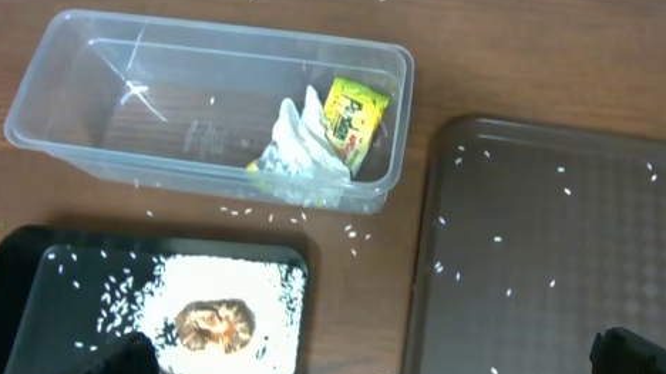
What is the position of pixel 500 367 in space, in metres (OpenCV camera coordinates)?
(0.142, 0.154, 0.379)

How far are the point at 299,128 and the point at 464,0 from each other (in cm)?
25.7

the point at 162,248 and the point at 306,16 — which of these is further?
the point at 306,16

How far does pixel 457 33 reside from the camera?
50.0cm

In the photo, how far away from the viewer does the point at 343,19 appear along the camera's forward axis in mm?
520

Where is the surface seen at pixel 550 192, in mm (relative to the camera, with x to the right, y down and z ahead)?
(208, 5, 425)

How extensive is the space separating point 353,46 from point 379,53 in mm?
22

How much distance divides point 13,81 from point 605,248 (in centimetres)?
63.2

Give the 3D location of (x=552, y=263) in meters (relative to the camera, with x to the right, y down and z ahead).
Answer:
(0.200, 0.070, 0.403)

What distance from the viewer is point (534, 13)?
0.500m

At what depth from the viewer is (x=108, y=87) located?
1.600ft

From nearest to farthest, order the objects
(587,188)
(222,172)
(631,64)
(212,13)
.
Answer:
(222,172) < (587,188) < (631,64) < (212,13)

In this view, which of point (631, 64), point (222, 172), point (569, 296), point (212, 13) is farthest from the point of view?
point (212, 13)

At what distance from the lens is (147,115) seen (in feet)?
1.623

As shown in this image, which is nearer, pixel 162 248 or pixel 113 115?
pixel 162 248

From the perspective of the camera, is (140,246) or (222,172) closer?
(222,172)

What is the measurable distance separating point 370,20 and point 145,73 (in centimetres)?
24.5

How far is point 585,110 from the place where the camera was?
0.454 meters

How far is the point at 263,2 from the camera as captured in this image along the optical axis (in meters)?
0.538

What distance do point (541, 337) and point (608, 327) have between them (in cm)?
6.0

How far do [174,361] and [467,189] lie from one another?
0.304 meters

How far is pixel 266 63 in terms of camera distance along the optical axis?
43.9cm

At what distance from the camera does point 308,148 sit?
0.401 m
